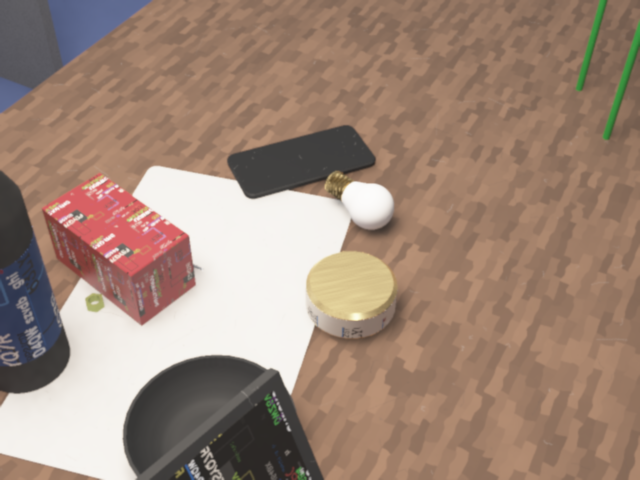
Where along the depth axis is the phone, counting from the camera? [centimetres] Digits only. -> 94.5
How far away from the viewer does the can sit? [centimetres] Digits only. -> 77.3
Set the gripper width for the can: how wide is it? [centimetres] Digits only. -> 8.2
